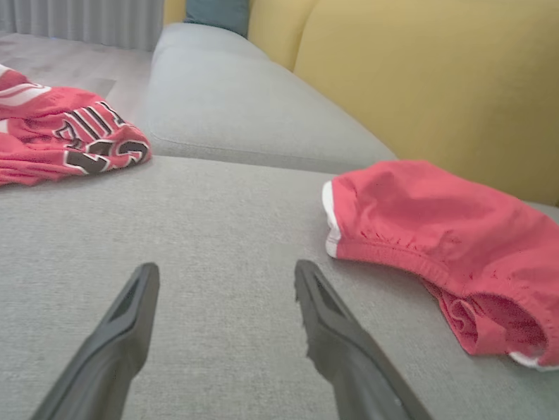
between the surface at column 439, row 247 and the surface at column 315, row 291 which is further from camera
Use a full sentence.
Out of the surface at column 439, row 247 and the surface at column 315, row 291, the one further from the camera is the surface at column 439, row 247.
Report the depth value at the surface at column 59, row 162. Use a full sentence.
From the viewpoint of this photo, the surface at column 59, row 162 is 312 mm away.
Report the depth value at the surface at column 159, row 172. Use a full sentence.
The range from the camera to the surface at column 159, row 172 is 383 mm.
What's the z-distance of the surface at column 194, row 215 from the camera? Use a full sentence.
The surface at column 194, row 215 appears at a camera distance of 313 mm.
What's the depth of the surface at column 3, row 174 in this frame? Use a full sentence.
Seen from the camera, the surface at column 3, row 174 lies at a depth of 283 mm.
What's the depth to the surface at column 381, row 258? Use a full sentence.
The estimated depth of the surface at column 381, row 258 from the camera is 279 mm.
